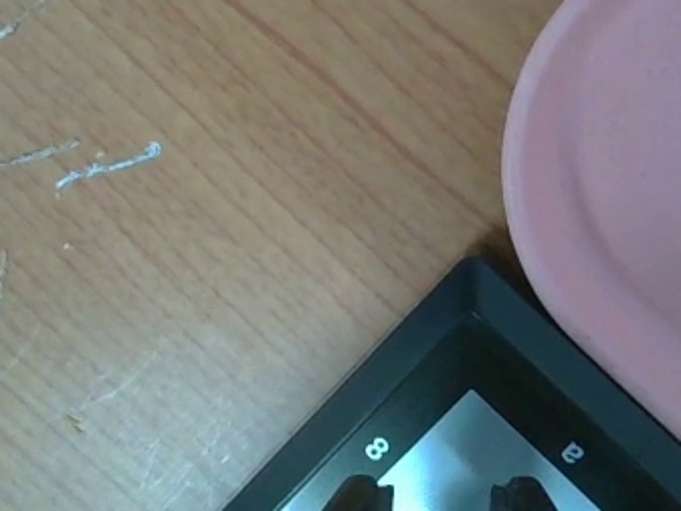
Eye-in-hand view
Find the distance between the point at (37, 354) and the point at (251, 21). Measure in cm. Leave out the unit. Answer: 7.0
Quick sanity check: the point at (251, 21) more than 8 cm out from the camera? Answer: Yes
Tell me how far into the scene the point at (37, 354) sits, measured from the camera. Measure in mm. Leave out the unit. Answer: 148
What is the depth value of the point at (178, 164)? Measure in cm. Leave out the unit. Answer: 13.6
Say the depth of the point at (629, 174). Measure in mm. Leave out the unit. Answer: 115
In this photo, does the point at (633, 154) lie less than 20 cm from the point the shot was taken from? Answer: Yes
